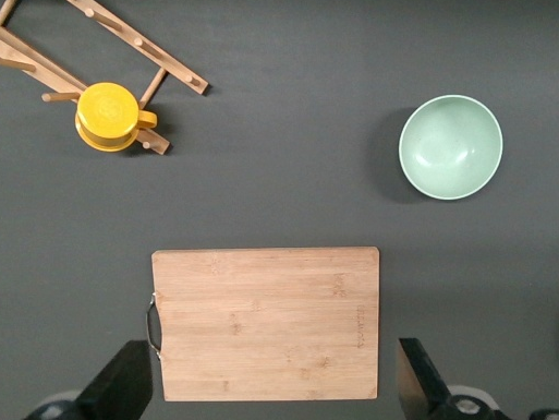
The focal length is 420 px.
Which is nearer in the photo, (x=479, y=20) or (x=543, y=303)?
(x=479, y=20)

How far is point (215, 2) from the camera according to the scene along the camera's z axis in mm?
572

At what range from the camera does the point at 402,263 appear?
2.028ft

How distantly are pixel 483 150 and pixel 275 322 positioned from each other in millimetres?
382

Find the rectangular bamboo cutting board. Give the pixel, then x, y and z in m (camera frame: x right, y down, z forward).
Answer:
(266, 322), at (-0.019, 0.167, 0.632)

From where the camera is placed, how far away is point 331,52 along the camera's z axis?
0.574 m

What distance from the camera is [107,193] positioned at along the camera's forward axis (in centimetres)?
62.7

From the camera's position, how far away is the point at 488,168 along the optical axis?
0.545m

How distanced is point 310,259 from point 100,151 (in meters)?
0.338

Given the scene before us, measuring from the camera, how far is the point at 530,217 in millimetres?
595

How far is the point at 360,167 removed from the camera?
1.963 feet

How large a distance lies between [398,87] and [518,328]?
0.407 m

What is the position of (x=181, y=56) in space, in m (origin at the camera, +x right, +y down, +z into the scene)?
(-0.135, -0.212, 0.587)

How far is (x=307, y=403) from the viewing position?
2.180 feet

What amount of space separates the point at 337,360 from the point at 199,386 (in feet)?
0.707

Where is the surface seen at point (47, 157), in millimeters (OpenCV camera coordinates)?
(-334, -76, 623)

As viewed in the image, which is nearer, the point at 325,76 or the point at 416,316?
the point at 325,76

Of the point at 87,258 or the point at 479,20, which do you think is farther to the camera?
the point at 87,258
